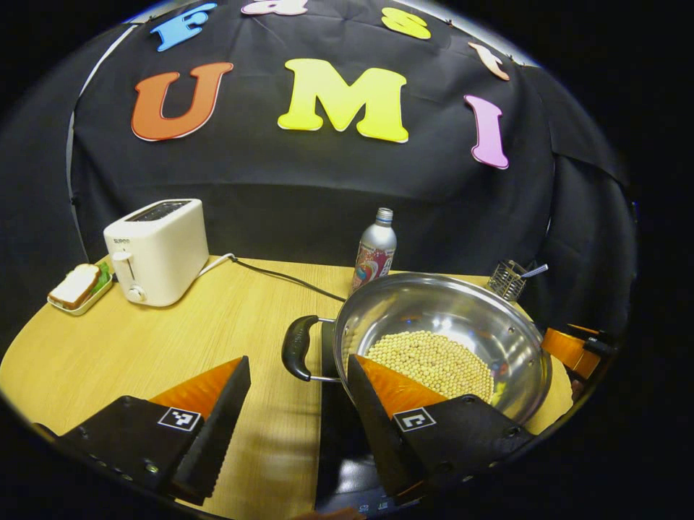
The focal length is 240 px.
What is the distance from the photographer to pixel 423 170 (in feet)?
1.821

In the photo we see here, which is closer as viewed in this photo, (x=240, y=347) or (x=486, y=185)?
(x=240, y=347)

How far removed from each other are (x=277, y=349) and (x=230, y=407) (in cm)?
19.3

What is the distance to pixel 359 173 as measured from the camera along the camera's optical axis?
1.734 feet

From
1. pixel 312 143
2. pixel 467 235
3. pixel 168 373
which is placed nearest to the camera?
pixel 168 373

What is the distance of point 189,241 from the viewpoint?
1.110ft

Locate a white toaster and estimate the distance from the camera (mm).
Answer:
(156, 249), 238 mm

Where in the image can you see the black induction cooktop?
[335,433]

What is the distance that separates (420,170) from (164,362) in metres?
0.693

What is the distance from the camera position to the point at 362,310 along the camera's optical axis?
0.253 meters

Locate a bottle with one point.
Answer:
(375,249)

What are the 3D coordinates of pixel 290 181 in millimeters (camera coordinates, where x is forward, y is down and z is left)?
(502, -210, 125)

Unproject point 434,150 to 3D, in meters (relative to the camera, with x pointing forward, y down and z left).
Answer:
(0.536, -0.333, -0.251)

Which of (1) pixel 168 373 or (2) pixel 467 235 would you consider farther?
(2) pixel 467 235

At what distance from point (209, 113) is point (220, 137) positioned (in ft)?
0.290

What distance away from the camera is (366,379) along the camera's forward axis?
115mm

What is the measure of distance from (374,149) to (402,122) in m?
0.125

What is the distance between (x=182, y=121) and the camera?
366mm

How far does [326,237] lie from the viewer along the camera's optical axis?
576 millimetres

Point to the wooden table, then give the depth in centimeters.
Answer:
[133, 354], 18.0 centimeters

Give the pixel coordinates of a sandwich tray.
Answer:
[79,287]

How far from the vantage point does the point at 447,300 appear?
11.47 inches

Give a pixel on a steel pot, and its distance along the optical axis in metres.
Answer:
(458, 318), 0.287 metres
